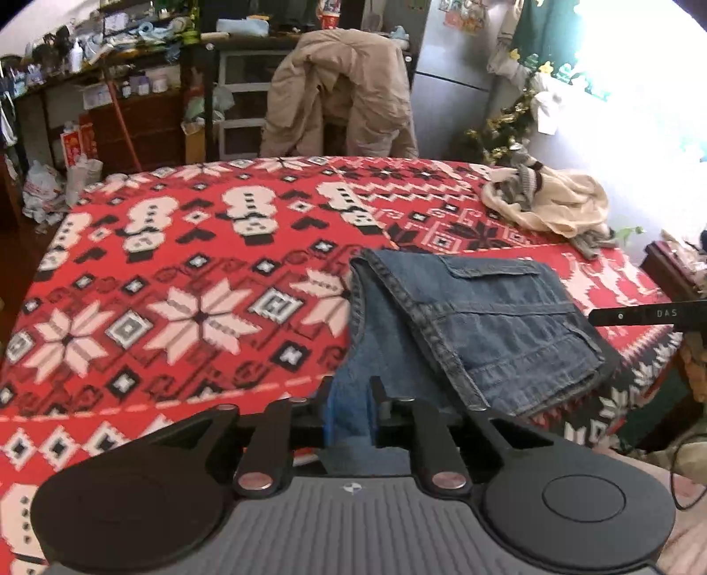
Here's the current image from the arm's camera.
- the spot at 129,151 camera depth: 119.7 cm.
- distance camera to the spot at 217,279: 28.1 cm.
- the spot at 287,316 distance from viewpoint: 26.4 cm.
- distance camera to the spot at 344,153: 115.5 cm.
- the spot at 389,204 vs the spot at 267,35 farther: The spot at 267,35.
